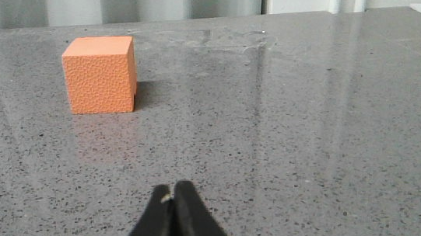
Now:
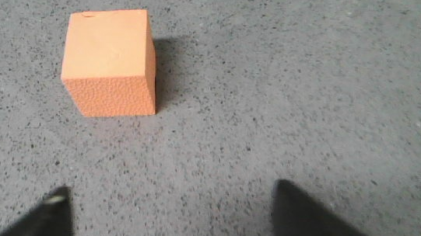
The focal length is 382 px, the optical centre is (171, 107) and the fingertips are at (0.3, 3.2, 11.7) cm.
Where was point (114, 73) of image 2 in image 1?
[103, 53]
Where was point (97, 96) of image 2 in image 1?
[87, 81]
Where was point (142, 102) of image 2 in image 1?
[122, 92]
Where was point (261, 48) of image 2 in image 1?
[221, 84]
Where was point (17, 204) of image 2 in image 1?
out of view
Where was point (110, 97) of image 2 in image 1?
[97, 83]
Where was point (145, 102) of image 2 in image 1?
[125, 91]
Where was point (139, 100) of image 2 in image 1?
[120, 88]
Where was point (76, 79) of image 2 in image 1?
[73, 57]
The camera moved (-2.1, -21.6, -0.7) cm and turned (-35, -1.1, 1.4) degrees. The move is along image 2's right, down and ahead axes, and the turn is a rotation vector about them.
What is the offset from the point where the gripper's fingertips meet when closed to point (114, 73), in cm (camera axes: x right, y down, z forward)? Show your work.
In image 1: (103, 53)
Lens distortion: small
With the camera's turn undone = (103, 53) rotated by (35, 1.1, -1.4) degrees = (83, -246)
Shift in y = -246 - 73 = -319 px
Pixels from centre = -246 - 107 = -353 px
Depth = (focal length × move down - pixels from centre × move ahead) / shift = (382 × (-21.6) - (-353) × (-0.7)) / (-319) = (-8251.2 - 247.1) / (-319) = -8498.3 / (-319) = 26.6 cm
Right of the camera = (x - centre x) × depth / focal length = (114 - 171) × 26.6 / 382 = -4.0 cm
Down from the camera = (y - centre y) × depth / focal length = (73 - 107) × 26.6 / 382 = -2.4 cm
Offset = (right, down, depth) - fingertips = (-4.0, -2.4, 26.6) - (0.3, 3.2, 11.7) = (-4.3, -5.6, 14.9) cm
If I closed now, would that point be between the fingertips? no
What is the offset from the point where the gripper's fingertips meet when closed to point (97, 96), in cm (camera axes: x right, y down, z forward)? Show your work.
In image 1: (87, 81)
Lens distortion: small
With the camera's turn undone = (87, 81) rotated by (35, 1.1, -1.4) degrees = (68, -197)
Shift in y = -197 - 96 = -293 px
Pixels from centre = -197 - 107 = -304 px
Depth = (focal length × move down - pixels from centre × move ahead) / shift = (382 × (-21.6) - (-304) × (-0.7)) / (-293) = (-8251.2 - 212.8) / (-293) = -8464 / (-293) = 28.9 cm
Right of the camera = (x - centre x) × depth / focal length = (97 - 171) × 28.9 / 382 = -5.6 cm
Down from the camera = (y - centre y) × depth / focal length = (96 - 107) × 28.9 / 382 = -0.8 cm
Offset = (right, down, depth) - fingertips = (-5.6, -0.8, 28.9) - (0.3, 3.2, 11.7) = (-5.9, -4.0, 17.2) cm
If I closed now, would that point be between the fingertips? no
